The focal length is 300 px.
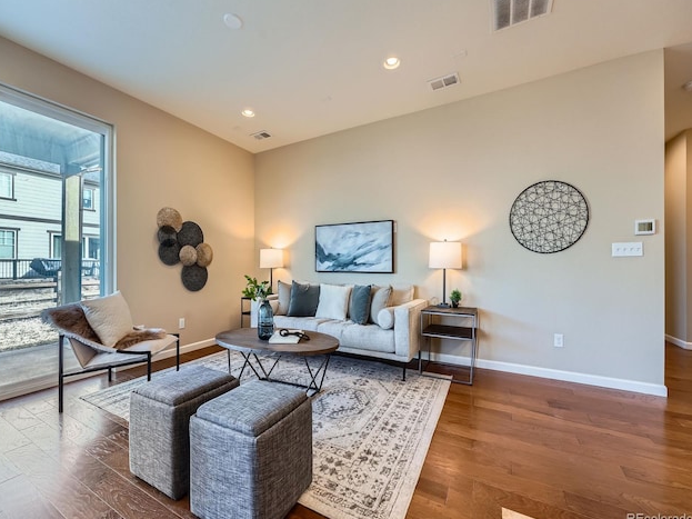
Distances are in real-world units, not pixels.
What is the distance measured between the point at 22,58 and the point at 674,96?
21.0 feet

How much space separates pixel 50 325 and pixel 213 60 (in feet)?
8.58

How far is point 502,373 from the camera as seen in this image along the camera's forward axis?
3125mm

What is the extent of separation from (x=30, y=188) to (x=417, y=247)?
396cm

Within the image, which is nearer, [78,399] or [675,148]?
[78,399]

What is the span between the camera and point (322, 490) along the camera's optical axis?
1491 mm

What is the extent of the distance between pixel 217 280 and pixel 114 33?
2887mm

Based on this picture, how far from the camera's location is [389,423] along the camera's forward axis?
213 cm

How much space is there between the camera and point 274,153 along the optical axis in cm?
476

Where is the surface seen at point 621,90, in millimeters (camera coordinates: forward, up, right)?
(2754, 1556, 2536)

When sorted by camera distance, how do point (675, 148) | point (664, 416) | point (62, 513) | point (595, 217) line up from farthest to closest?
point (675, 148)
point (595, 217)
point (664, 416)
point (62, 513)

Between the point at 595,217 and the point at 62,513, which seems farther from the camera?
the point at 595,217

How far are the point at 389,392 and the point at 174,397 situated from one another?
1.80m

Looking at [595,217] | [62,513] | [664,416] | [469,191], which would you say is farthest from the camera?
[469,191]

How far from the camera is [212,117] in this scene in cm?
378

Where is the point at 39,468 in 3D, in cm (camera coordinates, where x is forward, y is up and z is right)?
(165, -118, -174)

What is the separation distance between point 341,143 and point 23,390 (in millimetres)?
4244

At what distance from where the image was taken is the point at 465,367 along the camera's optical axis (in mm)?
3337

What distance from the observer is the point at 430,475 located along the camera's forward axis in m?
1.63

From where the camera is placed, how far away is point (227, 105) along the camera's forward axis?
3488 mm

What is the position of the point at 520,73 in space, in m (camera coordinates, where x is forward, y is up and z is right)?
(2.96, 1.84, 1.73)

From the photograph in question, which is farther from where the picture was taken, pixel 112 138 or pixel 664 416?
pixel 112 138

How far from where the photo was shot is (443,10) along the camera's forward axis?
7.17ft
